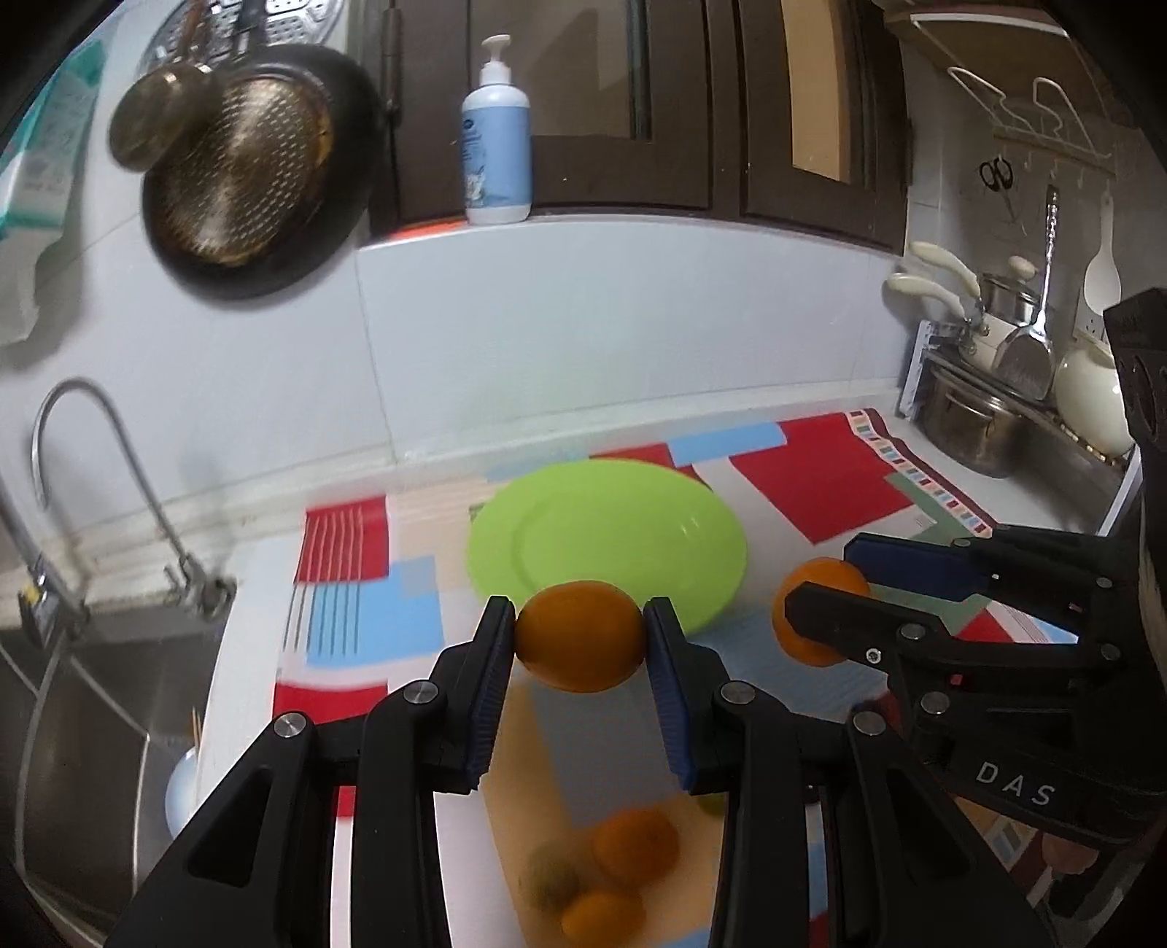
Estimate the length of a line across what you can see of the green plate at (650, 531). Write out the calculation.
True size ≈ 22.0 cm
Opposite edges: (475, 518), (745, 560)
Size in the image = √((745 - 475)² + (560 - 518)²) = 273 px
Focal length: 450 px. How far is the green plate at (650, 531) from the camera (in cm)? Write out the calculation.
Depth = focal length × true size / size in the image = 450 × 22.0 / 273 = 36.3 cm
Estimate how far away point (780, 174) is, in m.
0.406
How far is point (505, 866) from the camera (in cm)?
16.7
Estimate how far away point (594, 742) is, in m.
0.230
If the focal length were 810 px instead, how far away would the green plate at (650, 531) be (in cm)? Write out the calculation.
Depth = focal length × true size / size in the image = 810 × 22.0 / 273 = 65.3 cm
